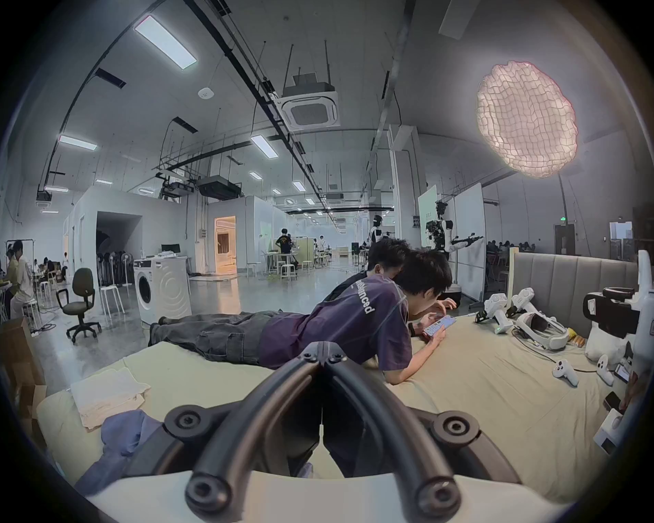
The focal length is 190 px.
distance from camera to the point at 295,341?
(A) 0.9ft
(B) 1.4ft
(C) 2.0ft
(C)
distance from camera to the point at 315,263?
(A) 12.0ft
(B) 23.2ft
(B)
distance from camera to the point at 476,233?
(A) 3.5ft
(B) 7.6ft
(B)
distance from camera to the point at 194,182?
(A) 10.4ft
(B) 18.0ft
(B)
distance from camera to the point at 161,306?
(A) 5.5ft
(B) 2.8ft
(A)
